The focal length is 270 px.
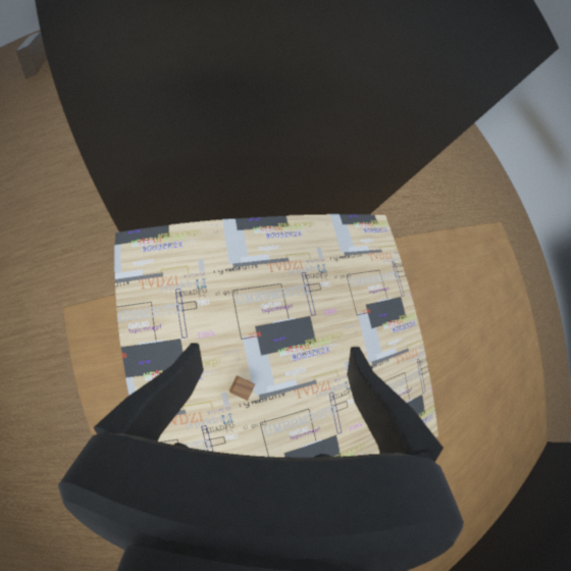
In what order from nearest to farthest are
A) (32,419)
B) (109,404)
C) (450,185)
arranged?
(109,404) < (32,419) < (450,185)

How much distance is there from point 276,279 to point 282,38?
0.426 m

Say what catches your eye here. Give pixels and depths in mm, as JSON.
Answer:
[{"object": "block", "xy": [242, 387], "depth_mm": 298}]

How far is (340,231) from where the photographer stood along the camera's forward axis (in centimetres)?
43.1

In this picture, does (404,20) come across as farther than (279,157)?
No

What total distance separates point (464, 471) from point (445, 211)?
1959 mm

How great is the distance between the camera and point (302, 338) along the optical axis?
1.187ft

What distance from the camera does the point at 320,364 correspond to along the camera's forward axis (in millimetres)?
359

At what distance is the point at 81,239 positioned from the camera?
0.975 metres

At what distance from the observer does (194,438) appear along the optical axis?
282 millimetres

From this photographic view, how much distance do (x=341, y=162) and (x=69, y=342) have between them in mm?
845

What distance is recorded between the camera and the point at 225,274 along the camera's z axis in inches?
13.92

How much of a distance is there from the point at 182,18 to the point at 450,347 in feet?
2.435

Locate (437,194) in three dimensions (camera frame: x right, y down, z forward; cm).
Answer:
(125.4, -75.1, 185.1)

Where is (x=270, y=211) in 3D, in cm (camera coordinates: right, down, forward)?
(-5.7, -28.5, 99.5)

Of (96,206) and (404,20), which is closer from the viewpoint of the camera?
(404,20)

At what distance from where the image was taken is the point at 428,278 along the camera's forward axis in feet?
1.551

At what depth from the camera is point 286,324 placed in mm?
360
